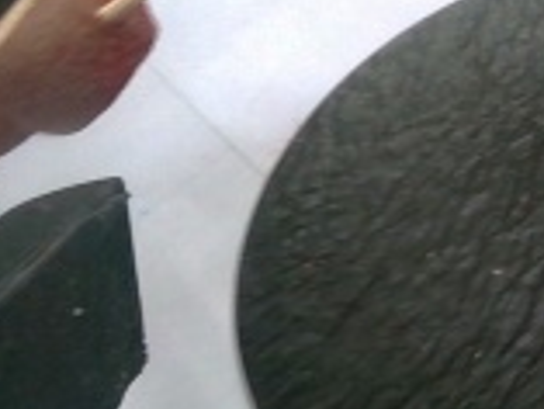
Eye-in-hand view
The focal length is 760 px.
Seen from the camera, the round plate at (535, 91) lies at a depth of 23 centimetres.
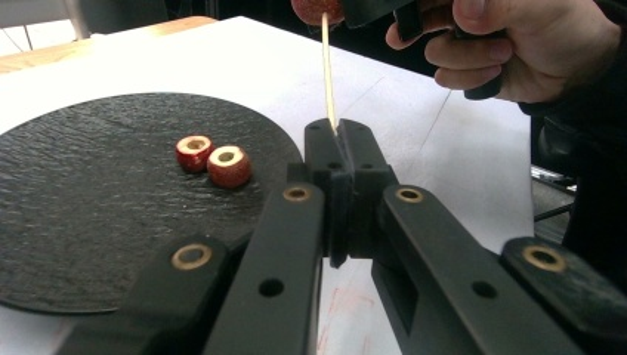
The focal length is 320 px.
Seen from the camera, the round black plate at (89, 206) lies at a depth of 20 centimetres.
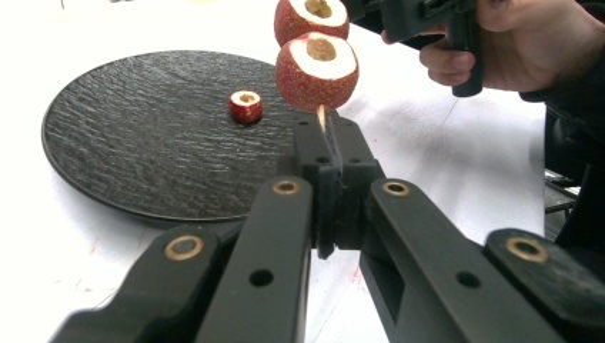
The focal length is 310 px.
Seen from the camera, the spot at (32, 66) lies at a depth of 28 centimetres.
